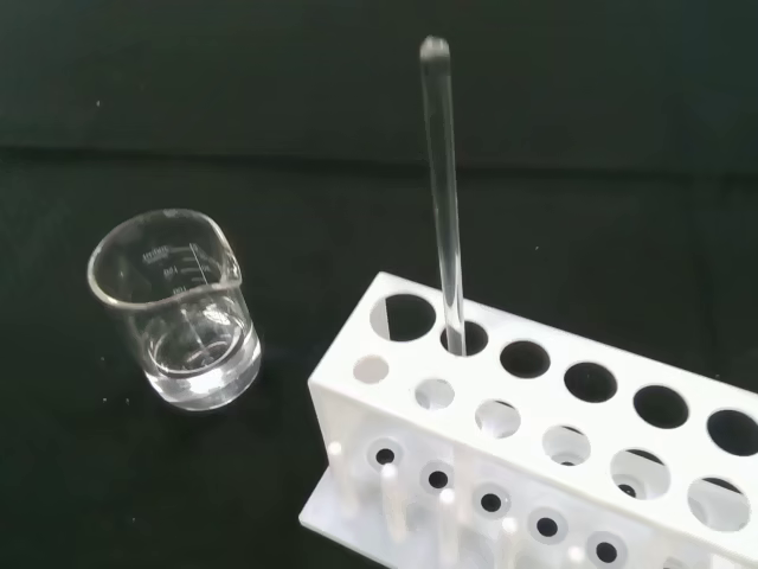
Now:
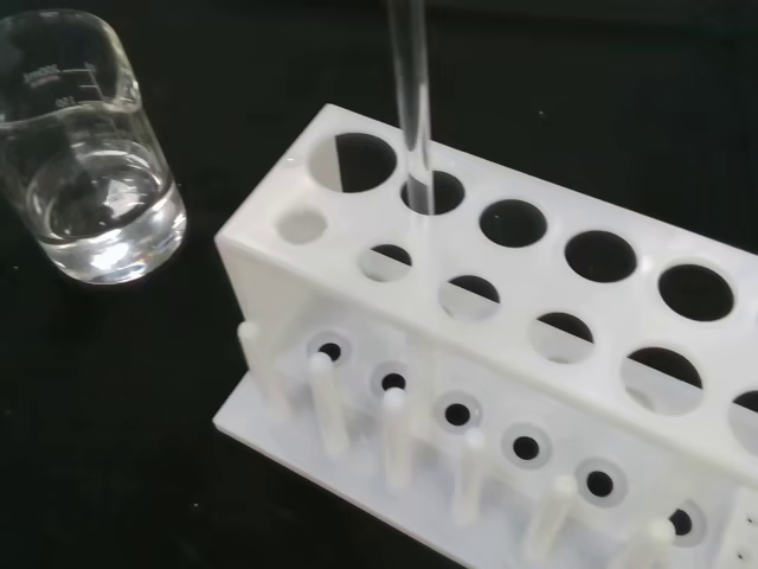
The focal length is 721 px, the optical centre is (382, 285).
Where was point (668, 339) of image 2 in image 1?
[643, 443]
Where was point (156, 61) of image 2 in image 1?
[223, 218]
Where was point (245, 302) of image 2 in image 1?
[325, 425]
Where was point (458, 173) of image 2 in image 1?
[482, 322]
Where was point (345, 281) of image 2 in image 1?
[406, 410]
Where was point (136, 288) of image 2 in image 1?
[226, 411]
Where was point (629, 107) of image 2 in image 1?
[607, 238]
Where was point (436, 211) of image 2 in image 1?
[467, 352]
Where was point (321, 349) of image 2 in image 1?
[379, 454]
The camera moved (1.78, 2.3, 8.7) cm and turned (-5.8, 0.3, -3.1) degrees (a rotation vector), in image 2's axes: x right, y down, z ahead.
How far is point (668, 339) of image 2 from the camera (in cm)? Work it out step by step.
In image 1: (643, 443)
Lens distortion: small
Corrected for the turn = (643, 443) rotated by (5.8, -0.3, 3.1) degrees = (627, 381)
Shift in y = 381 - 339 = 42 px
Pixels from centre = 381 - 285 = 96 px
Depth = (focal length * move down - pixels from centre * move ahead) / shift = (721 * 2.3 - 96 * 8.7) / 42 = (1658.3 - 835.2) / 42 = 823.1 / 42 = 19.6 cm
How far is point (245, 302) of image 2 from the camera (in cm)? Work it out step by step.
In image 1: (325, 425)
Lens distortion: small
Corrected for the turn = (325, 425) rotated by (5.8, -0.3, 3.1) degrees = (317, 347)
Shift in x = 317 - 245 = 72 px
Pixels from centre = 317 - 382 = -65 px
Depth = (focal length * move right - pixels from centre * move ahead) / shift = (721 * 1.78 - (-65) * 8.7) / 72 = (1283.38 - (-565.5)) / 72 = 1848.88 / 72 = 25.7 cm
